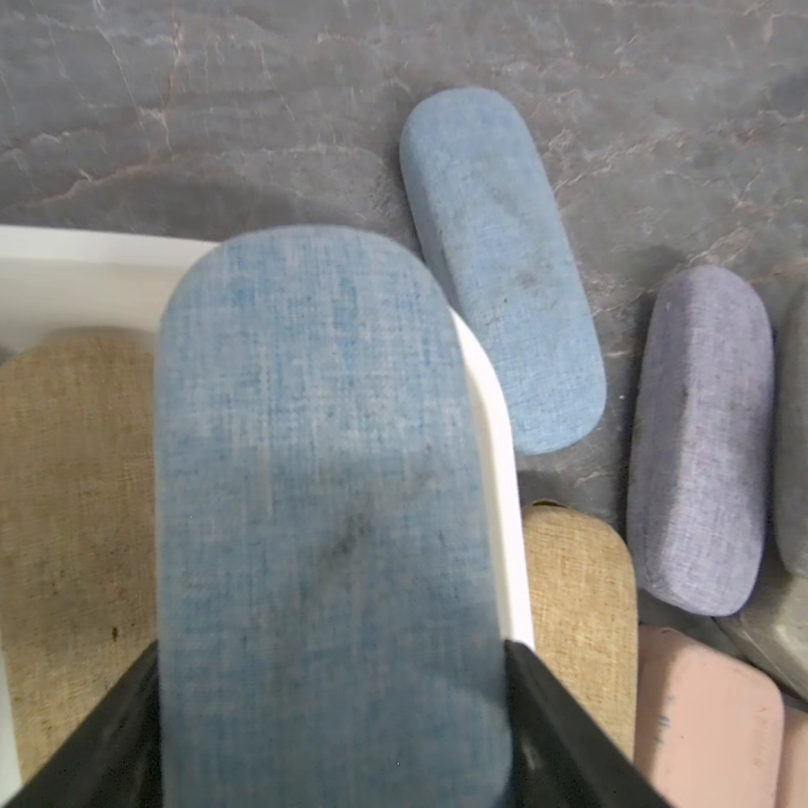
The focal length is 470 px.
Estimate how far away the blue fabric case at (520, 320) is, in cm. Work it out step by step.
Physical size ≈ 15.7 cm
Edges: (443, 92), (563, 447)
Size in the image = √((563 − 443)² + (447 − 92)²) = 375 px
Distance = focal length × physical size / size in the image = 470 × 15.7 / 375 = 19.7 cm
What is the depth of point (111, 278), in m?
0.14
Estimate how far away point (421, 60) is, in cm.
24.8
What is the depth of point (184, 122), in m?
0.21
